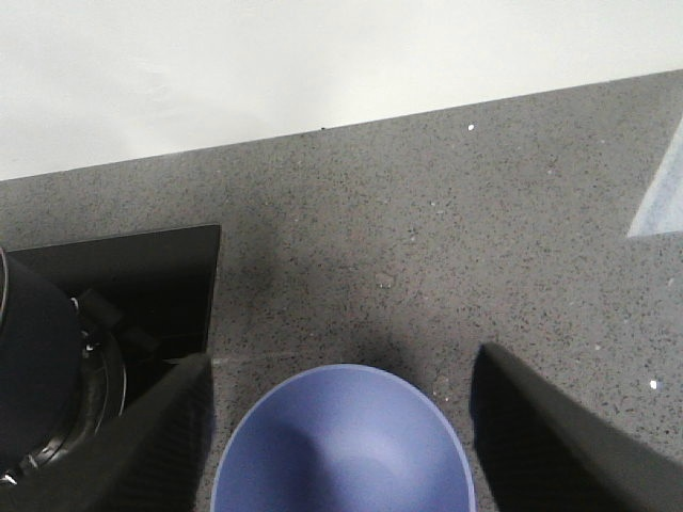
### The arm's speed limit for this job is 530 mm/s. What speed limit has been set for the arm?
The arm's speed limit is 530 mm/s.

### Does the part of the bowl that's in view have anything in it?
No, the part of the bowl that can be seen is empty.

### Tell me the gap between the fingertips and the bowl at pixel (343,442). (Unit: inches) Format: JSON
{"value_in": 10.6}

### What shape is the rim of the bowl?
The rim is round, though its lower part is cut off by the edge of the photo.

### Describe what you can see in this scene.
A speckled grey-brown countertop meets a pale wall at the back, with a bluish-purple bowl at the bottom of the view. On the left is a flat black surface with a dark rounded object and some shiny metal by it. Two blurry dark gripper fingers come in on either side of the bowl, and something whitish is at the right edge.

